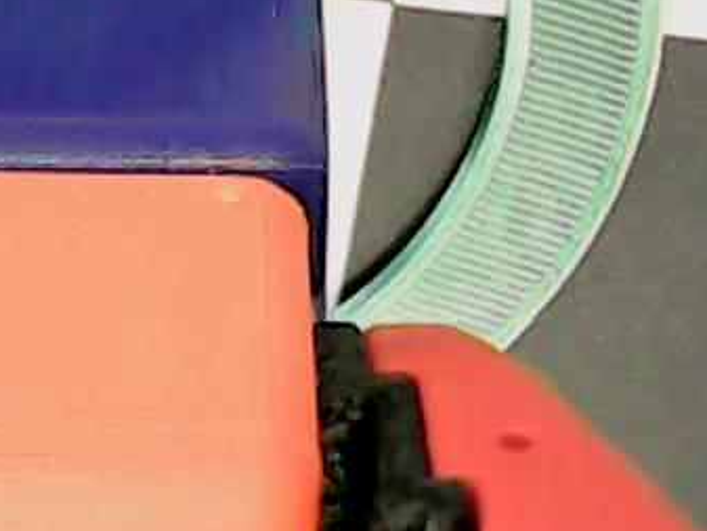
What's the depth of point column 668, row 156 in this frame?
=> Roughly 8.1 cm.
What's the depth of point column 678, row 435 in this frame?
=> Roughly 8.7 cm.
What's the depth of point column 638, row 448 in this frame?
=> Roughly 8.7 cm.
What's the depth of point column 657, row 282 in this frame?
=> Roughly 8.3 cm.
What's the depth of point column 477, row 202 in this frame?
=> Roughly 8.0 cm.
What's the depth of point column 630, row 324 in this frame?
=> Roughly 8.4 cm.
